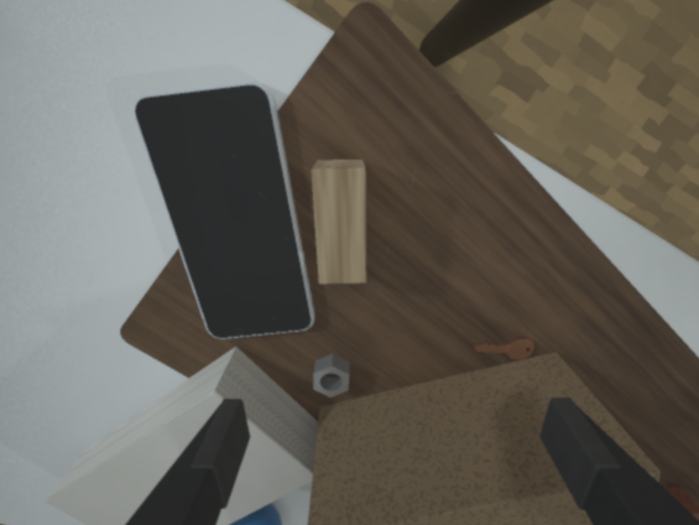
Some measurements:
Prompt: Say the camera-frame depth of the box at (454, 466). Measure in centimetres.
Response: 19.7 cm, roughly.

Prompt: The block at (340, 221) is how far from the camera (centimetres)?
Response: About 16.9 cm from the camera.

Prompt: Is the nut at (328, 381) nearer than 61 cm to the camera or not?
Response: Yes

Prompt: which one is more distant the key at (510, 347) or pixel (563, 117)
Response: I think pixel (563, 117).

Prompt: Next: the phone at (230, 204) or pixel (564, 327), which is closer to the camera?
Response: I'd say the phone at (230, 204).

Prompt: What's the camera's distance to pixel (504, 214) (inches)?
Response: 8.1 in.

